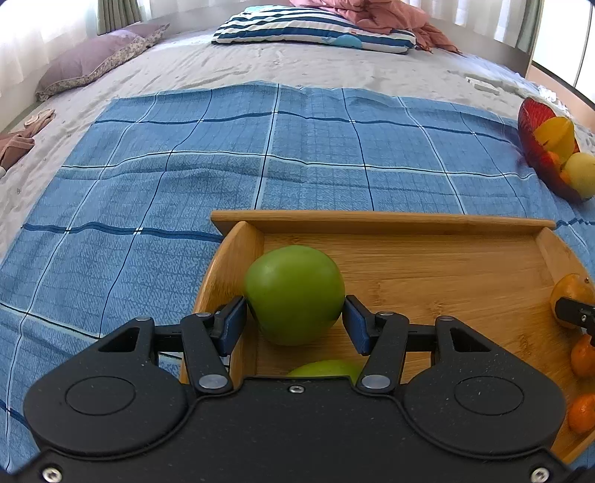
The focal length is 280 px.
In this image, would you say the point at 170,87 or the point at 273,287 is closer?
the point at 273,287

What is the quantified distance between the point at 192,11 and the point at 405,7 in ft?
3.386

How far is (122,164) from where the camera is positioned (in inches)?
11.22

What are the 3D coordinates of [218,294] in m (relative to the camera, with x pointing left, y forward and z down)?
(0.048, 0.163, 0.037)

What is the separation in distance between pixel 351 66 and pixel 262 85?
31.8cm

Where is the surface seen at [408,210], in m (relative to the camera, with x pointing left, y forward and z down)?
(-0.110, 0.259, -0.023)

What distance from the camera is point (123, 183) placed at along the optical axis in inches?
10.45

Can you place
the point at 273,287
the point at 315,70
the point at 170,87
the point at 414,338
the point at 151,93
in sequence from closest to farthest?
the point at 414,338 < the point at 273,287 < the point at 151,93 < the point at 170,87 < the point at 315,70

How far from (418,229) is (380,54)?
29.31 inches

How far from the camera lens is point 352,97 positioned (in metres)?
0.403

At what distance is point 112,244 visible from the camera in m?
0.219

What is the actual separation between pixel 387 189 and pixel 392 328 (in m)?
0.212

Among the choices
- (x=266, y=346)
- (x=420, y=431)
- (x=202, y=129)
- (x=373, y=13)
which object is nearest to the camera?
(x=420, y=431)

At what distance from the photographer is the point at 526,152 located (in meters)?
0.340

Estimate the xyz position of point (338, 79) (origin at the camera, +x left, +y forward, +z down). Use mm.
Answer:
(-86, 514, -324)

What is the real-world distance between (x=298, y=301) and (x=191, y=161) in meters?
0.216

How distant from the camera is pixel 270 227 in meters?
0.220

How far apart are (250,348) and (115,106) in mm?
471

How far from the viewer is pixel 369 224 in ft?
0.720

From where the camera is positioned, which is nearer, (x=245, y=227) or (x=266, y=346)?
(x=266, y=346)

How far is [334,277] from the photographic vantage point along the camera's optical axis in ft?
0.449

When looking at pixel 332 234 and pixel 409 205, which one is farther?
pixel 409 205

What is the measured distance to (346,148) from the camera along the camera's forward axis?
1.033 feet
